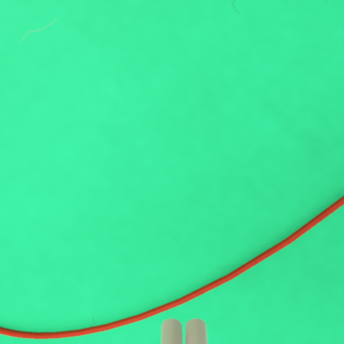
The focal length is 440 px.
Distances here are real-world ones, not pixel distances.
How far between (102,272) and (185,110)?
11.1 cm

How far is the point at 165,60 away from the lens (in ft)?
0.650

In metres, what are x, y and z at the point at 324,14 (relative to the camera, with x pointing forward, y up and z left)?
(0.198, 0.071, -0.068)

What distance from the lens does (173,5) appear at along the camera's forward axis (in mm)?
187

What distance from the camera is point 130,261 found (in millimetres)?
256

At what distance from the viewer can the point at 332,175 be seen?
245mm

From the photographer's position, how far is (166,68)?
0.657ft

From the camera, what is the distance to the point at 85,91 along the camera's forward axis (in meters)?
0.200

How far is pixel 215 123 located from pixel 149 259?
9.2 cm

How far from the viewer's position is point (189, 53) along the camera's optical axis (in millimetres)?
198

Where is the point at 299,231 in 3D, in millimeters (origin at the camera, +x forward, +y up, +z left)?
(259, -35, -75)

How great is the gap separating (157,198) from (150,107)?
0.053 metres

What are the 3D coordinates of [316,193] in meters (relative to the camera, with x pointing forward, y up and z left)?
(0.250, -0.012, -0.082)

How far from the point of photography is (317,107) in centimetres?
22.2

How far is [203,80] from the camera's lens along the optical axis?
8.09 inches
